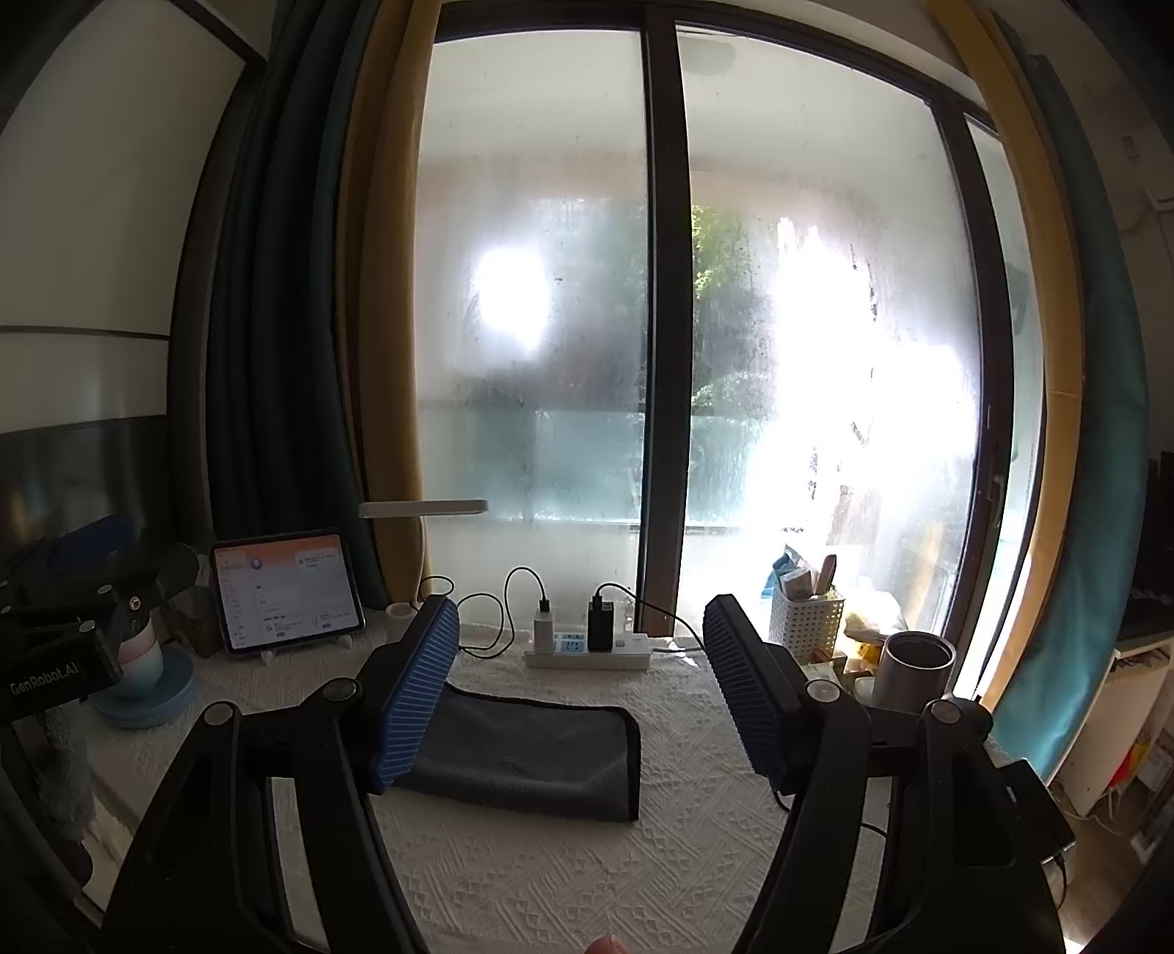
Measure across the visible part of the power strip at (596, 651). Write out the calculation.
True span ≈ 18.8 cm
Endpoints: (524, 652), (651, 651)
Span in the image = √((651 − 524)² + (652 − 651)²) = 127 px
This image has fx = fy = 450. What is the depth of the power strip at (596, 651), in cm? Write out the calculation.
Depth = focal length × true span ÷ span in the image = 450 × 18.8 ÷ 127 = 66.6 cm
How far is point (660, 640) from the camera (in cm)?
72.1
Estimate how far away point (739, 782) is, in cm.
38.5
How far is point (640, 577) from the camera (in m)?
0.822
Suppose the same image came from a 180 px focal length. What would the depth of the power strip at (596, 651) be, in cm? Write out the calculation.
Depth = focal length × true span ÷ span in the image = 180 × 18.8 ÷ 127 = 26.6 cm
